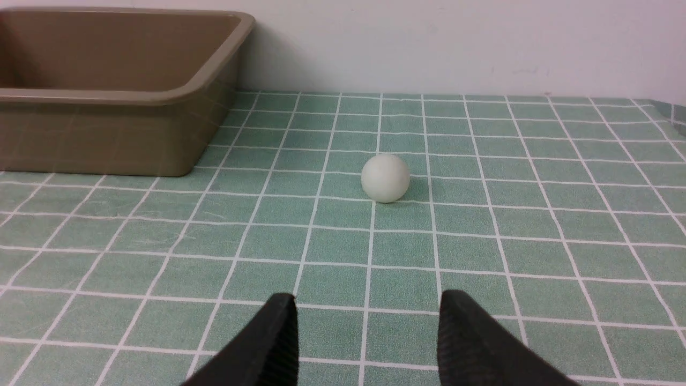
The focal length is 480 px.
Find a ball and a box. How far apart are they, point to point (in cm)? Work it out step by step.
Ball: at (385, 177), depth ≈ 38.9 cm
Box: at (106, 96), depth ≈ 36.5 cm
Gap in the image plane ≈ 21.8 cm
Depth gap = 38.9 - 36.5 = 2.4 cm
Straight-line distance = √(gap in the image plane² + depth gap²) = √(21.8² + 2.4²) = 21.9 cm
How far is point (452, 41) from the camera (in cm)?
53.0
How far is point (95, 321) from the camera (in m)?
0.31
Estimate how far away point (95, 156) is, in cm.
41.8
